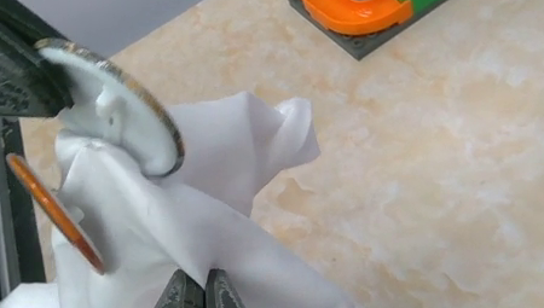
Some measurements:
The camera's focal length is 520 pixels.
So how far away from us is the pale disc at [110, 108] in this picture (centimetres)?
11.9 centimetres
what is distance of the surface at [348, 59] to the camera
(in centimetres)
52.4 centimetres
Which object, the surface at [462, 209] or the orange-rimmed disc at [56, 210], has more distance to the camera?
The surface at [462, 209]
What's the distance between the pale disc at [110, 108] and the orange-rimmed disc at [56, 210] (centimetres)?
3.5 centimetres
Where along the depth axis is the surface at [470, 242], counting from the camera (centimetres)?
38.1 centimetres
